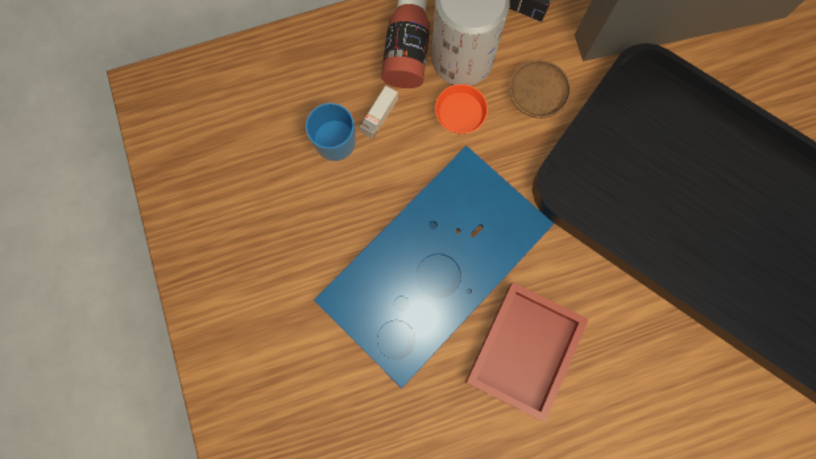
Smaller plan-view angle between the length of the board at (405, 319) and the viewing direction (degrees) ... 44
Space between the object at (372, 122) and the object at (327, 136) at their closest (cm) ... 0.5
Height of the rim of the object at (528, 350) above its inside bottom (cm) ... 1.4
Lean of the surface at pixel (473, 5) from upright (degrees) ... 90
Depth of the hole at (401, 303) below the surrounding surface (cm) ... 0.5
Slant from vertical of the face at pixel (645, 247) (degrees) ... 90
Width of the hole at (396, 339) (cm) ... 3.7
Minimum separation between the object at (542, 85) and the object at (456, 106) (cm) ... 2.6
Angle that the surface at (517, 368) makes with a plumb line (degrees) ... 90
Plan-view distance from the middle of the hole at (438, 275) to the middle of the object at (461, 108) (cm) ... 17.2
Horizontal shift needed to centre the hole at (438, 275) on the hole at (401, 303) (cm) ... 4.5
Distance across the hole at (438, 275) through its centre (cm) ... 4.3
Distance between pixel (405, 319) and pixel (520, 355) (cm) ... 11.3
